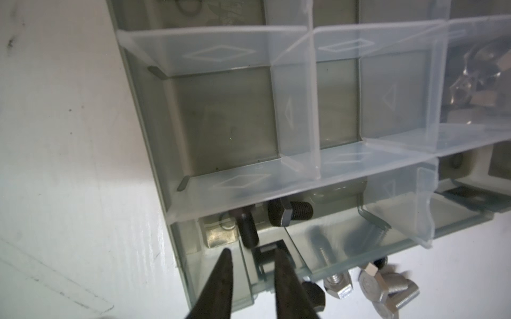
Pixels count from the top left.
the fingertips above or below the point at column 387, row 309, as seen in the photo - Above
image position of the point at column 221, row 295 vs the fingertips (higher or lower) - Lower
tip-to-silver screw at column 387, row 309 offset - Right 13.2cm, down 11.7cm, forward 3.2cm
